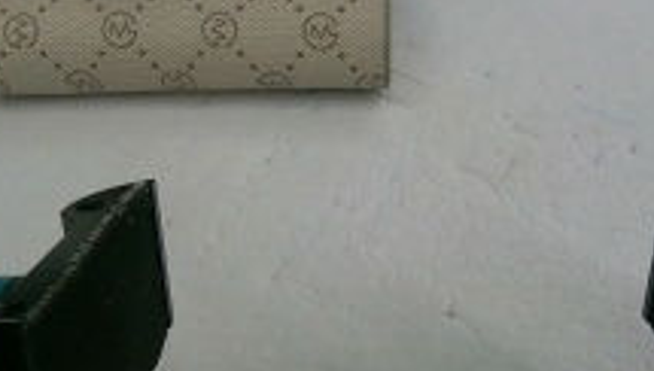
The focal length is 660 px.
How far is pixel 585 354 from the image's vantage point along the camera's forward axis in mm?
122

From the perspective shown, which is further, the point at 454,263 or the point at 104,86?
the point at 104,86

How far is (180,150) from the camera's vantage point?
165 millimetres

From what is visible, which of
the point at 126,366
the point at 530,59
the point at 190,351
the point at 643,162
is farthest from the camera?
the point at 530,59

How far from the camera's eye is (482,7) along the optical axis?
0.640 ft

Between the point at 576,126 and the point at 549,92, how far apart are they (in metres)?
0.013

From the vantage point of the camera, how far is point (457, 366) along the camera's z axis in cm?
12.3

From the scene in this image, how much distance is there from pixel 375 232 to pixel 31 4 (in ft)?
0.329

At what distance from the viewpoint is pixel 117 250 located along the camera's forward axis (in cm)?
9.0

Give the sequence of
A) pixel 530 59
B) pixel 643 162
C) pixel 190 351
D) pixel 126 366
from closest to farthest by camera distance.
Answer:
pixel 126 366 → pixel 190 351 → pixel 643 162 → pixel 530 59

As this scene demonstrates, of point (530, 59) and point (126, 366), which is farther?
point (530, 59)

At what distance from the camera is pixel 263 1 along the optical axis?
16.2cm

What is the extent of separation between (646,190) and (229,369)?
0.100 metres

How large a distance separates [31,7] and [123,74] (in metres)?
0.026

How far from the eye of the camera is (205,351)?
0.129m

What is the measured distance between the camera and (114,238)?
0.089 metres

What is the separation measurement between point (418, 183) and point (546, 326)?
44 millimetres

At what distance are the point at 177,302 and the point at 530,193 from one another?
8.1cm

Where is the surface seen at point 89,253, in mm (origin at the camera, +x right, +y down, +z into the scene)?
(-29, 9, 83)

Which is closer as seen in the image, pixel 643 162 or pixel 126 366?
pixel 126 366

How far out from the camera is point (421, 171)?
0.510 ft

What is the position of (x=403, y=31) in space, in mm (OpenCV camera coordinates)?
(21, -43, 190)

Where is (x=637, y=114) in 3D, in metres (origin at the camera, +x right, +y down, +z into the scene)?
(0.077, -0.018, 0.163)
